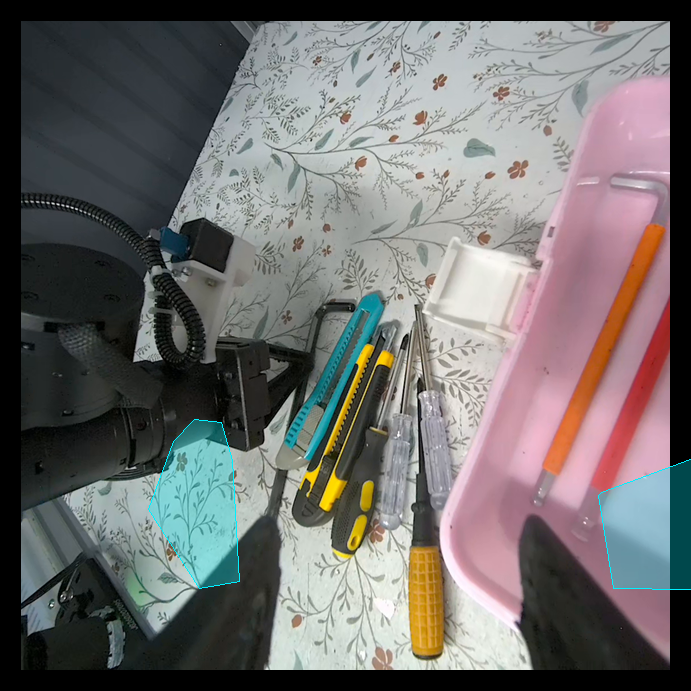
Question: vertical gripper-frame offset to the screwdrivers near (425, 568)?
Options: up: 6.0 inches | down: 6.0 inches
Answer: down: 6.0 inches

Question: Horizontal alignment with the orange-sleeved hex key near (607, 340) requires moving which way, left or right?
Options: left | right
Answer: right

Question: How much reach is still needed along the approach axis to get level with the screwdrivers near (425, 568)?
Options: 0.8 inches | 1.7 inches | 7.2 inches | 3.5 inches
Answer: 3.5 inches

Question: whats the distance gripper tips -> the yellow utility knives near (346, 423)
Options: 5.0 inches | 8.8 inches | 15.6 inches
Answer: 8.8 inches

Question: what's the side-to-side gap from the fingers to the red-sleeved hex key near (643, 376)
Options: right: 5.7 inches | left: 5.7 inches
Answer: right: 5.7 inches

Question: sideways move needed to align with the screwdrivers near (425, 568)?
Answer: right: 0.7 inches

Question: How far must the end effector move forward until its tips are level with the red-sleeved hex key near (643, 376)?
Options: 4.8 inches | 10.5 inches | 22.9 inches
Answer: 4.8 inches

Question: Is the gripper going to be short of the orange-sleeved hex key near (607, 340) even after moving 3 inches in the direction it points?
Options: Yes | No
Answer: Yes

